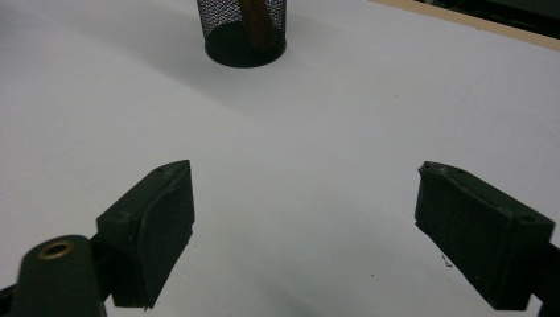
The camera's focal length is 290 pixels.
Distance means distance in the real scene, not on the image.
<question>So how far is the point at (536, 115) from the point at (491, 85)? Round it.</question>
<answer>Around 4 centimetres</answer>
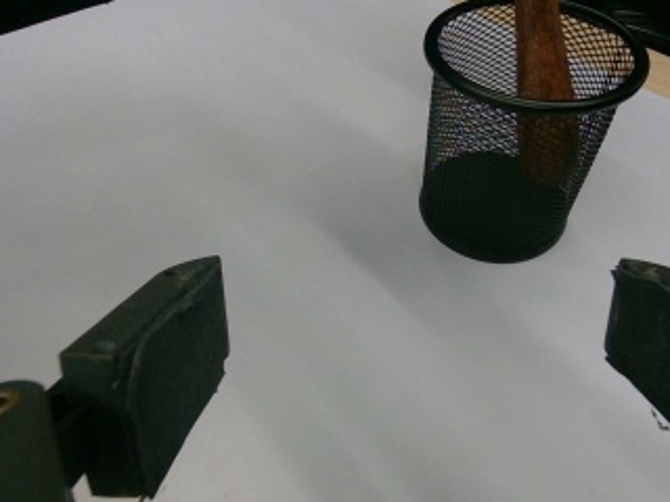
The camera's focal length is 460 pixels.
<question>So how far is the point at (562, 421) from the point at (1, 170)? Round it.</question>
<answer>Around 36 centimetres</answer>
